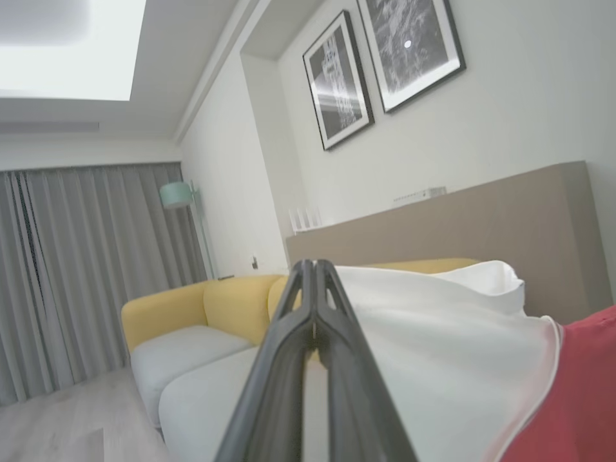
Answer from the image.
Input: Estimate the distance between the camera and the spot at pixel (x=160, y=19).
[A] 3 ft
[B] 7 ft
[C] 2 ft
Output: B
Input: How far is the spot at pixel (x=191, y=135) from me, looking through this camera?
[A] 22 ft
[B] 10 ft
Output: B
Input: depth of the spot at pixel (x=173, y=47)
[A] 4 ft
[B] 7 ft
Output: B
